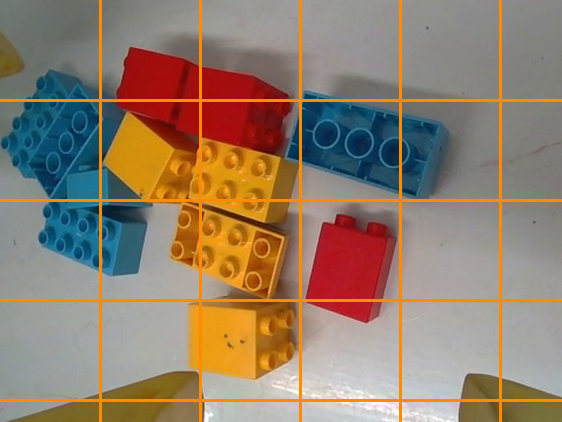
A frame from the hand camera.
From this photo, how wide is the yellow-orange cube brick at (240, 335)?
Around 50 millimeters
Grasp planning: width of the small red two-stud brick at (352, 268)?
Around 33 millimeters
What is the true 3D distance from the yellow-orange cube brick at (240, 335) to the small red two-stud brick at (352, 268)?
Around 59 millimeters
